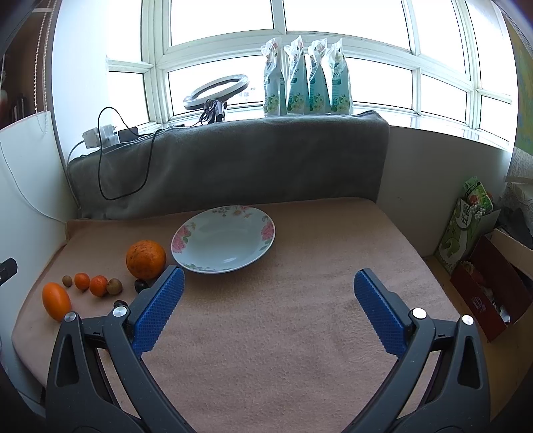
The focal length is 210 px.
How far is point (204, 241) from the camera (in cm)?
36.1
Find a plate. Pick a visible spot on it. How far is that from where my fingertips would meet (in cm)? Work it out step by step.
Where the fingertips would meet: pixel (269, 267), depth ≈ 12.9 cm
Plate: pixel (223, 239), depth ≈ 36.4 cm
Forward = object depth − fingertip depth = 36.4 − 12.9 = 23.5 cm
Right of the fingertips ≈ -8.1 cm
Down from the fingertips ≈ 1.6 cm
Distance = √(forward² + right² + down²) = √(23.5² + (-8.1)² + 1.6²) = 24.9 cm
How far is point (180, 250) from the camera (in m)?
0.318
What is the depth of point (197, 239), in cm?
36.0
